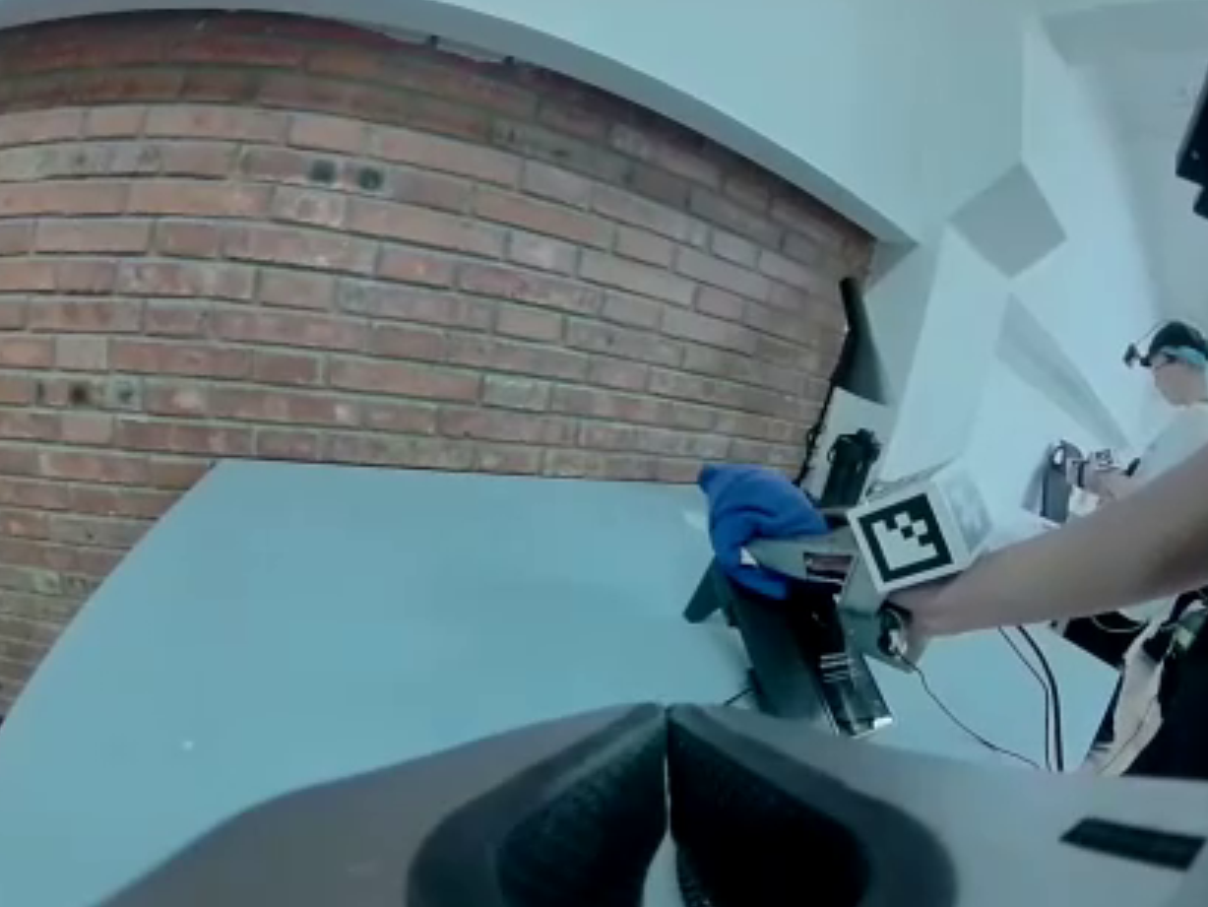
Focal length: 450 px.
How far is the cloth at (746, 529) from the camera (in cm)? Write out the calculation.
Real size ≈ 10.5 cm
Opposite edges: (717, 575), (781, 475)
Apparent size = sqrt((781 - 717)^2 + (575 - 475)^2) = 119 px
Distance from the camera = focal length * real size / apparent size = 450 * 10.5 / 119 = 39.7 cm
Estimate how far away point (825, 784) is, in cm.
6.7
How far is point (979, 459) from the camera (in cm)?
164.6
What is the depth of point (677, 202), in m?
0.731
